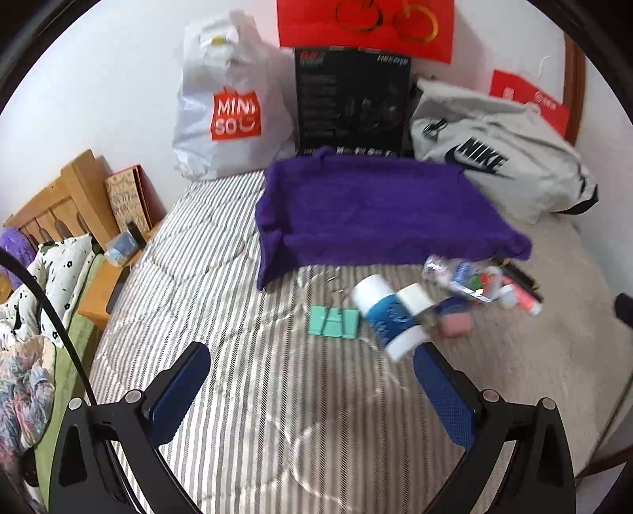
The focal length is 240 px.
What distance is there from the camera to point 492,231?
0.28 metres

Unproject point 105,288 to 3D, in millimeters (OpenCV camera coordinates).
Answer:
(-561, 36, 480)

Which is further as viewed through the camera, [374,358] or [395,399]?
[374,358]

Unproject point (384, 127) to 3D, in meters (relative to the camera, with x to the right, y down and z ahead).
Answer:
(0.139, -0.287, 0.396)

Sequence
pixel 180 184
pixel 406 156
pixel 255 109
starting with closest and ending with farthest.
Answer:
pixel 255 109, pixel 406 156, pixel 180 184

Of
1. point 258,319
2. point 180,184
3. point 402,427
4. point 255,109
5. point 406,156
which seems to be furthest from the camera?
point 180,184

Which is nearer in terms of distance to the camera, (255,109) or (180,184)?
(255,109)

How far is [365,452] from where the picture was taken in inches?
5.71

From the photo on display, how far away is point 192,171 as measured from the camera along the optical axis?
0.40 metres

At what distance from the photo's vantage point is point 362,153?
445 millimetres

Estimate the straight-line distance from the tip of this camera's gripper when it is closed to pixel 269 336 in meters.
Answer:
0.10

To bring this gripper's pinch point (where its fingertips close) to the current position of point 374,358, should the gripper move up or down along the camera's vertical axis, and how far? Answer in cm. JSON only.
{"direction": "down", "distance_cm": 3.8}

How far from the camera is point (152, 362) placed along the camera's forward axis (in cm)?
19.6

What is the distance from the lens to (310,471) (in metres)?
0.14

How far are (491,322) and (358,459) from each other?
191 millimetres

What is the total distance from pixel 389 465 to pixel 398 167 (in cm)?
42.1

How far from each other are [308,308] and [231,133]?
314 mm

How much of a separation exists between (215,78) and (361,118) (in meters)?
0.27

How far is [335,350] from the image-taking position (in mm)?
205

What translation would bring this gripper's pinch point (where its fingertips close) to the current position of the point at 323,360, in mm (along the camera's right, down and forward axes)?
(9, 39, 69)

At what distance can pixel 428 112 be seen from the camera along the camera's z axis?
354 millimetres

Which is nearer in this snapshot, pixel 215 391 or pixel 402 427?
pixel 402 427

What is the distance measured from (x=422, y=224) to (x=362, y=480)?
0.30 metres

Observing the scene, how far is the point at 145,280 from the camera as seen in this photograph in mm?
269

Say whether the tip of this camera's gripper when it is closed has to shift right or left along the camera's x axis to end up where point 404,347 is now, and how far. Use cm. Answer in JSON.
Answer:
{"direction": "right", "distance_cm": 7.1}

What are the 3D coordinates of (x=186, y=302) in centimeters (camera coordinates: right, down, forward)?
(-14.1, 3.1, 24.5)

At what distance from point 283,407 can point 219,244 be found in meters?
0.22
